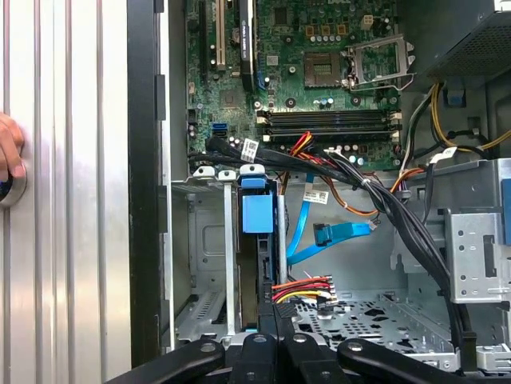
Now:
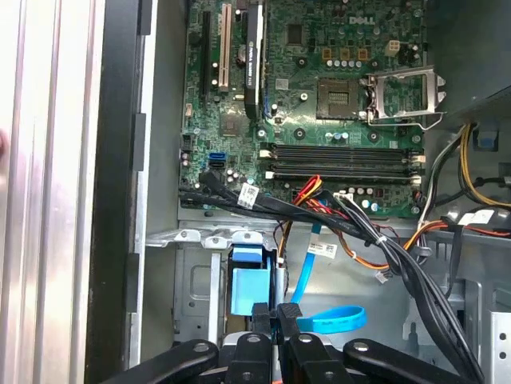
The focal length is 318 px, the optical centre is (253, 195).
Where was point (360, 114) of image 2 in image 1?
[342, 81]
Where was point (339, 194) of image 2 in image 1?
[328, 151]
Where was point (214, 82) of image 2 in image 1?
[212, 61]
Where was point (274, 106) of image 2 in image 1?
[266, 79]
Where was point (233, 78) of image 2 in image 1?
[229, 57]
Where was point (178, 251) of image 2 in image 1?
[190, 214]
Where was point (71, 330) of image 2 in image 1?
[99, 292]
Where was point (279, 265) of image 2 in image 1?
[279, 194]
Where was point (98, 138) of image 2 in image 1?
[128, 94]
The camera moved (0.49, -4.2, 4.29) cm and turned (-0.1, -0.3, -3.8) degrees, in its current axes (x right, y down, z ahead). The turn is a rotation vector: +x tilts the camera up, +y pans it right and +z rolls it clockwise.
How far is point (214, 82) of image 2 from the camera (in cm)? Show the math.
Same point in image 1: (212, 61)
Lens distortion: small
Without the rotation = (212, 61) rotated by (0.1, 0.3, 3.8) degrees = (223, 58)
Disparity in y = 58 - 82 = -24 px
Pixels from centre = 58 - 195 = -137 px
Depth = (focal length * move down - pixels from centre * move ahead) / disparity = (318 * (-4.2) - (-137) * 4.29) / (-24) = (-1335.6 - (-587.73)) / (-24) = -747.87 / (-24) = 31.2 cm
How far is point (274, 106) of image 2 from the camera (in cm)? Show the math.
Same point in image 1: (266, 79)
Lens distortion: small
Without the rotation = (266, 79) rotated by (0.1, 0.3, 3.8) degrees = (275, 80)
Disparity in y = 80 - 106 = -26 px
Pixels from centre = 80 - 195 = -115 px
Depth = (focal length * move down - pixels from centre * move ahead) / disparity = (318 * (-4.2) - (-115) * 4.29) / (-26) = (-1335.6 - (-493.35)) / (-26) = -842.25 / (-26) = 32.4 cm
